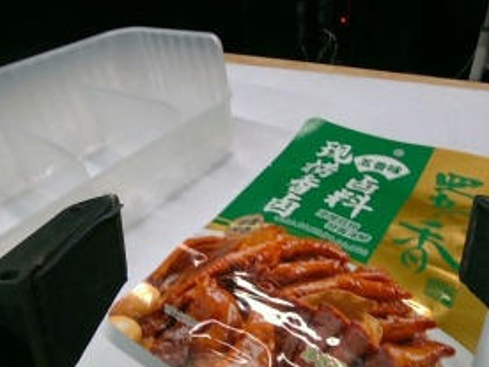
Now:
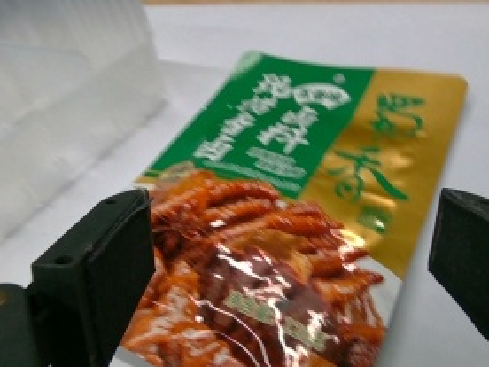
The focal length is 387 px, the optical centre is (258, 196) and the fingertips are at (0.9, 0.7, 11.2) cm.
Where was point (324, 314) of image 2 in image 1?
out of view
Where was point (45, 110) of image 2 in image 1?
[134, 153]
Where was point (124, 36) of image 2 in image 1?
[204, 93]
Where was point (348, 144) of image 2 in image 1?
[411, 216]
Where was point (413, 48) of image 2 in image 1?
[466, 131]
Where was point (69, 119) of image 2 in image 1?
[152, 162]
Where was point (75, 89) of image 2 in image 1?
[162, 136]
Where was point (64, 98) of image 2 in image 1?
[152, 143]
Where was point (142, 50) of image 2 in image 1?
[220, 108]
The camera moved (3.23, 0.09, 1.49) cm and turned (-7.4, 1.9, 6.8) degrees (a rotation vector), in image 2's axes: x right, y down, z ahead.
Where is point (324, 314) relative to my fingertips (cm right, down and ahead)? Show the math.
Match in image 1: out of view, so can't triangulate
Depth by eye ≈ 14.8 cm
Right of the camera = (x - centre x) * depth / focal length = (324 - 258) * 14.8 / 387 = 2.5 cm
Down from the camera = (y - centre y) * depth / focal length = (314 - 196) * 14.8 / 387 = 4.5 cm
From the fingertips = (right, down, depth) - fingertips = (2.5, 4.5, 14.8) - (0.9, 0.7, 11.2) = (1.6, 3.8, 3.6) cm
Would closing now pinch that exact spot? no
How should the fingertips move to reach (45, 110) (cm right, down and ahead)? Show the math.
Match in image 1: (134, 153)
Lens distortion: small
Without the rotation = (134, 153) rotated by (7.4, -1.9, -6.8) degrees = (110, 117)
Parallax in x = 110 - 45 = 65 px
Pixels from centre = 110 - 258 = -148 px
Depth = (focal length * move right - pixels from centre * move ahead) / parallax = (387 * 3.23 - (-148) * 1.49) / 65 = (1250.01 - (-220.52)) / 65 = 1470.53 / 65 = 22.6 cm
Right of the camera ≈ -12.6 cm
Down from the camera ≈ -5.1 cm
From the fingertips = (right, down, depth) - fingertips = (-12.6, -5.1, 22.6) - (0.9, 0.7, 11.2) = (-13.5, -5.8, 11.4) cm
Would closing now pinch that exact spot? no
